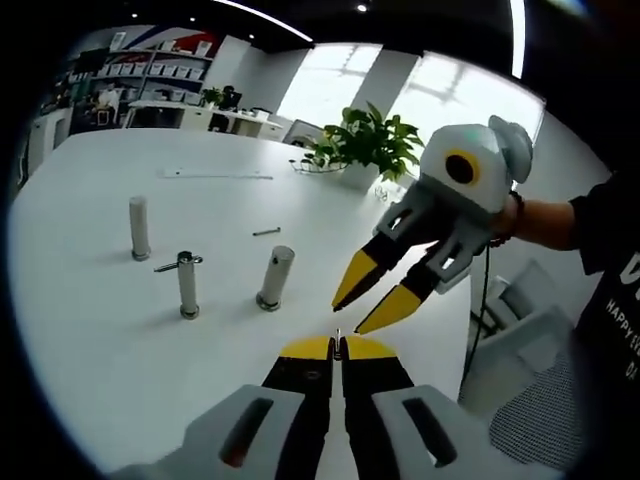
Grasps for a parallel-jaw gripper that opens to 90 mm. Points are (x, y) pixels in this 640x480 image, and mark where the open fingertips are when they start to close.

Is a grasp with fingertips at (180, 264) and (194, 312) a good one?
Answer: Yes

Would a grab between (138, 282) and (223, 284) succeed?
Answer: Yes

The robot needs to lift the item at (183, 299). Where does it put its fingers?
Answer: [[163, 302], [198, 268]]

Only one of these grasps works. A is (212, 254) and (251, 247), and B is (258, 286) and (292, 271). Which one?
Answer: B

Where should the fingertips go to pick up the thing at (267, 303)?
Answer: [[253, 270], [296, 286]]

